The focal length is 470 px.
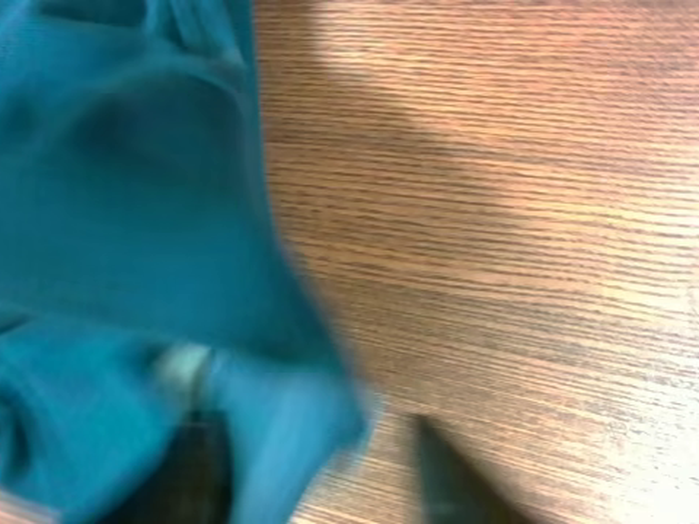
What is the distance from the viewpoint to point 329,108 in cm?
17.8

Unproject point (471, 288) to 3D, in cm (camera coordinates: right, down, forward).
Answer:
(4.6, 1.0, 18.3)

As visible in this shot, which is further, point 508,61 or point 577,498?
point 577,498

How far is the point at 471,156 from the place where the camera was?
17.1 centimetres

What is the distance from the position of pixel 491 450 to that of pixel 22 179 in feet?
0.726

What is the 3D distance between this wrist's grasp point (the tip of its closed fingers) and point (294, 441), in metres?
0.120

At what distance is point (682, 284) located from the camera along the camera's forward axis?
0.547ft

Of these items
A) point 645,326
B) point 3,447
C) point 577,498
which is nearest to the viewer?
point 645,326

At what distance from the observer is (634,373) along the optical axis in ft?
0.582

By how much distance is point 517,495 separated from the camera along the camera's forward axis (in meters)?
0.200

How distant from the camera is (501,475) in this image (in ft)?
0.654

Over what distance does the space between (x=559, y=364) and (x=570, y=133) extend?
0.085m

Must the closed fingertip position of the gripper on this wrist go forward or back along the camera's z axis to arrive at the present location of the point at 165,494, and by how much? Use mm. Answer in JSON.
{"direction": "back", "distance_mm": 35}

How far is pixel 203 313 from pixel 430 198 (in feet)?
0.326

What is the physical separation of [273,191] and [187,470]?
0.449 ft

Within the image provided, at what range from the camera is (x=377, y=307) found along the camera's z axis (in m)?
0.194

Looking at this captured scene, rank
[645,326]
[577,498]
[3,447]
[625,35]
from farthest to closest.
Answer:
[3,447], [577,498], [645,326], [625,35]

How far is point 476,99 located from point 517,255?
5.8 centimetres

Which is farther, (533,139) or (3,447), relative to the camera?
(3,447)

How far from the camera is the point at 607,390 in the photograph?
181 millimetres

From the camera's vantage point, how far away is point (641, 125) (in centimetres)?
15.8

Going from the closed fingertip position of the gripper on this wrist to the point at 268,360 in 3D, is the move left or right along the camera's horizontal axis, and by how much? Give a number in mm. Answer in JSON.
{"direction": "left", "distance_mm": 28}

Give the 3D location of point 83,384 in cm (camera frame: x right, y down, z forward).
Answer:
(-12.4, 5.7, 21.2)

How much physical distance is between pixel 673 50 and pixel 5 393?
0.307m

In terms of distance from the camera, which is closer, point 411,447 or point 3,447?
point 411,447

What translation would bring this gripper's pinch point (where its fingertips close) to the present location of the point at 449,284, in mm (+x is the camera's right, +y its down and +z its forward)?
(44, -26, 90)

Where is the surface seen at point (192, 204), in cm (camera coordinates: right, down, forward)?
(-6.1, -2.2, 18.0)
